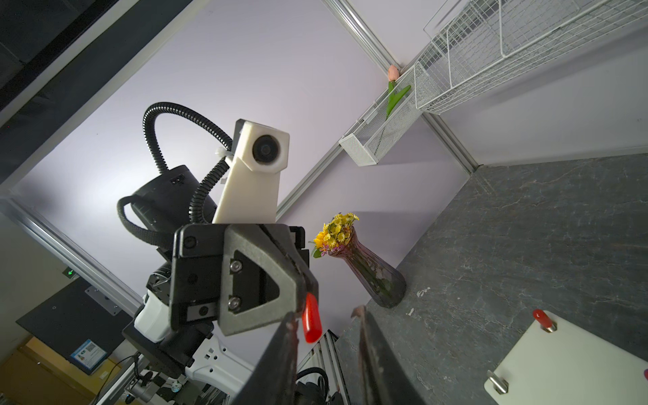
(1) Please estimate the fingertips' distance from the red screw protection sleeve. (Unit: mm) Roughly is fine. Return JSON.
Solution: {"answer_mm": 10}
